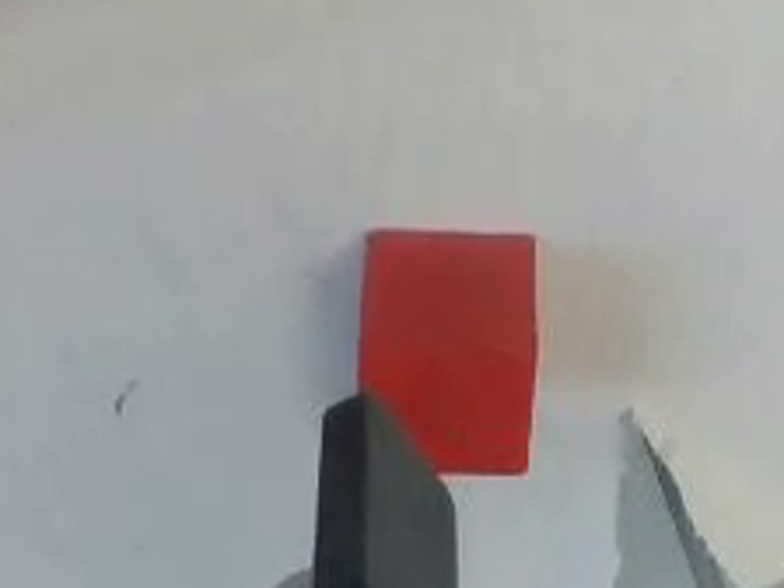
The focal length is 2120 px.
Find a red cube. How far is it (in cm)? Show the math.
Location: (446, 351)
Edge pixels: (449, 232), (449, 470)
Size in pixels = 470 - 232 = 238 px
Real size: about 6.7 cm
Distance from the camera = focal length * real size / size in pixels = 2120 * 6.7 / 238 = 59.7 cm
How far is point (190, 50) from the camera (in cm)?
56.5
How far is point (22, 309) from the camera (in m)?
0.630
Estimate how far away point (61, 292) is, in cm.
62.5
